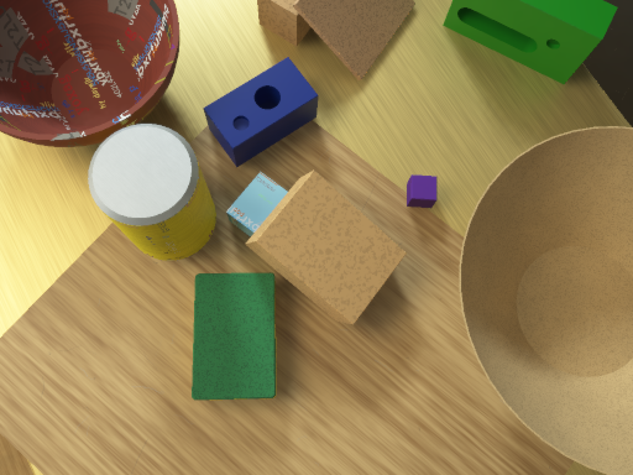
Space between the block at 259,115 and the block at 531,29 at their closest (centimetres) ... 15.4
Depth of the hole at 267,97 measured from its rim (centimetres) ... 2.9
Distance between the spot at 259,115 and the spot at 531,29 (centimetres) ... 24.6
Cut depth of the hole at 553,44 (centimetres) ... 0.5
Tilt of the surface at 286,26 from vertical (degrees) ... 0
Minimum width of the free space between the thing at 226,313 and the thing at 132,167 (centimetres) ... 2.2
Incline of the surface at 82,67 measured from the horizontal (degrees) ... 0
